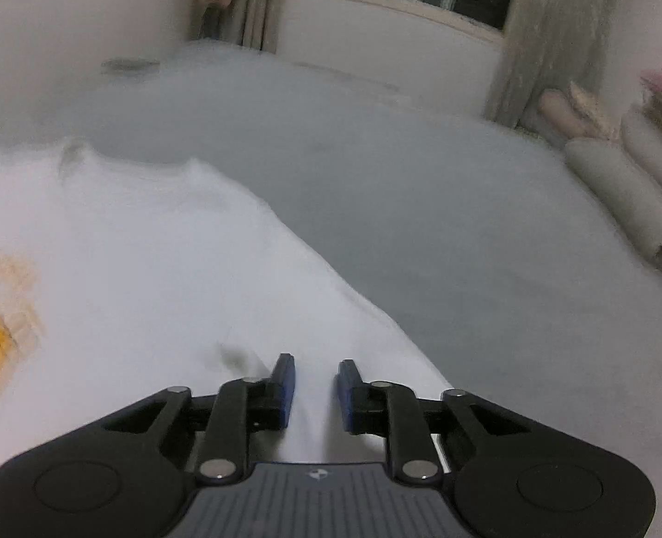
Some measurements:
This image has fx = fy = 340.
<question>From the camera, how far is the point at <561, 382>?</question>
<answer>Estimated at 20.3 centimeters.</answer>
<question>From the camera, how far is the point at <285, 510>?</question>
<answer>Estimated at 4.3 centimeters.</answer>
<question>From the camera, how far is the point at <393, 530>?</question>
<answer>Estimated at 3.9 centimeters.</answer>
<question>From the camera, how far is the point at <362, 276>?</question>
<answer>Estimated at 24.7 centimeters.</answer>
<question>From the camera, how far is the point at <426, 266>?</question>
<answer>Estimated at 27.7 centimeters.</answer>
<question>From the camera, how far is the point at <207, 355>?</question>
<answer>Estimated at 15.0 centimeters.</answer>
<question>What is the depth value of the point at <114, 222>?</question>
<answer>That's 22.1 centimeters.</answer>
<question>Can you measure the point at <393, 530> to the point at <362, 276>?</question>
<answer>Just about 21.2 centimeters.</answer>
